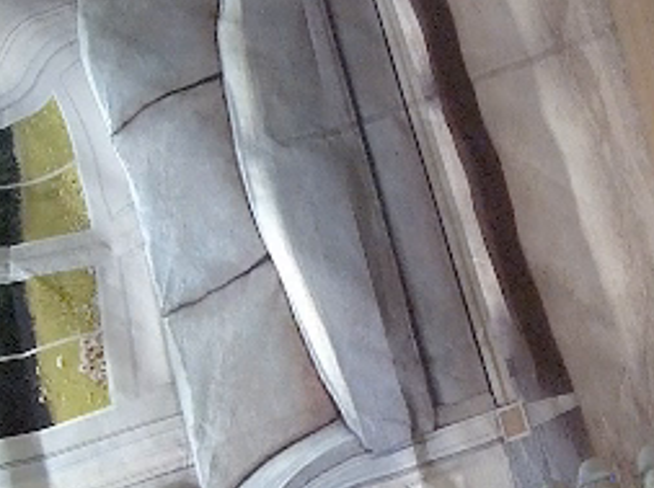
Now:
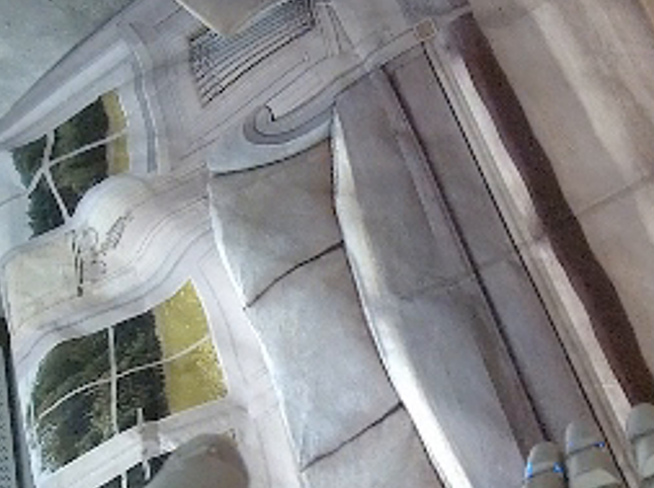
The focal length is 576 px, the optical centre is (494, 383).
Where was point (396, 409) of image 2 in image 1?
[263, 261]
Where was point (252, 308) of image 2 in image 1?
[118, 136]
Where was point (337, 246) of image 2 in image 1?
[214, 77]
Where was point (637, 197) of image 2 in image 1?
[536, 69]
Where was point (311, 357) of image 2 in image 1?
[179, 197]
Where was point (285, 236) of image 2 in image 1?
[158, 58]
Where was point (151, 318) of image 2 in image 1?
[9, 136]
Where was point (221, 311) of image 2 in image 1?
[85, 135]
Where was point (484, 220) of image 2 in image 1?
[375, 70]
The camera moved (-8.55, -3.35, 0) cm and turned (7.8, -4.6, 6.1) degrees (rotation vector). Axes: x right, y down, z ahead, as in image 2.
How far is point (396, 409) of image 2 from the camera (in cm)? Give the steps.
In image 1: (263, 261)
Lens distortion: small, but non-square pixels can throw off triangulation
Depth by eye ~ 58.4 cm
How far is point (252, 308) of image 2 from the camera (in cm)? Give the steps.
In image 1: (118, 136)
Lens distortion: small, but non-square pixels can throw off triangulation
Depth by eye ~ 66.0 cm
